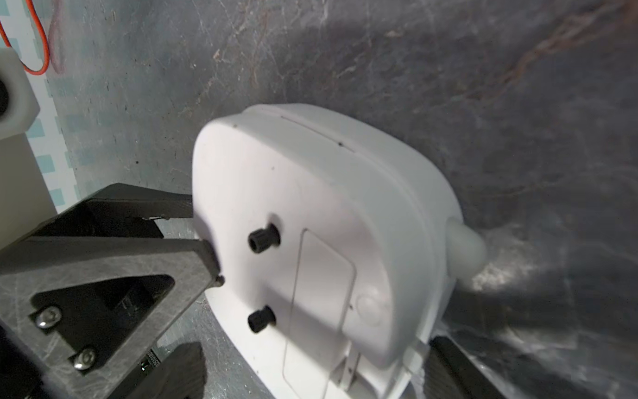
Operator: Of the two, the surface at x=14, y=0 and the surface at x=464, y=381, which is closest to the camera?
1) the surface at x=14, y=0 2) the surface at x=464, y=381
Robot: 2)
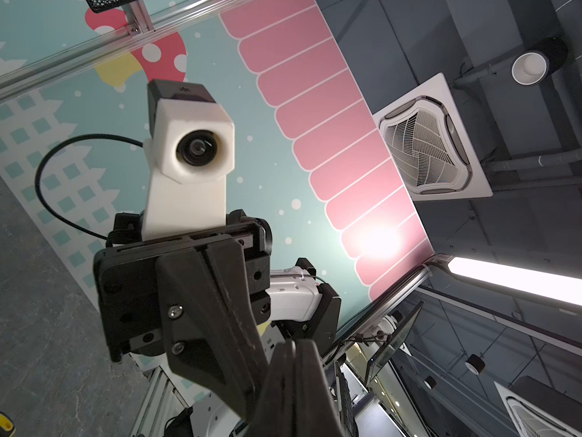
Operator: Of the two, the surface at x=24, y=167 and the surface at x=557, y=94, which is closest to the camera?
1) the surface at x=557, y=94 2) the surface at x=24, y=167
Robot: 2)
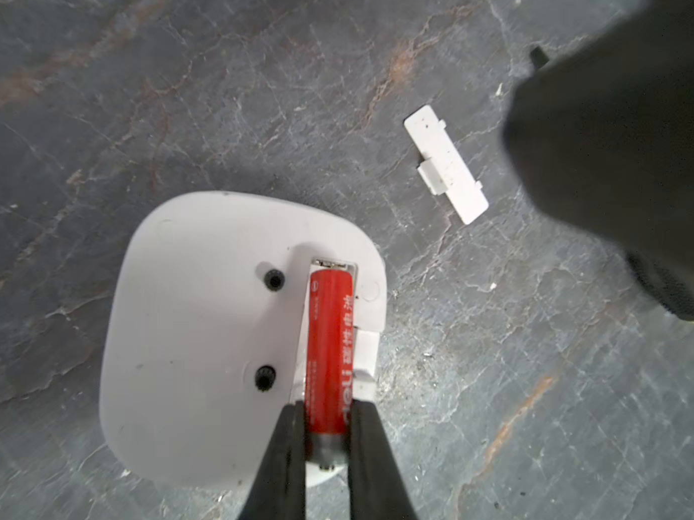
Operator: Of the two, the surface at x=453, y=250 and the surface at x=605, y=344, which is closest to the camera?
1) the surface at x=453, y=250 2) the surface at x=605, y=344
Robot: 1)
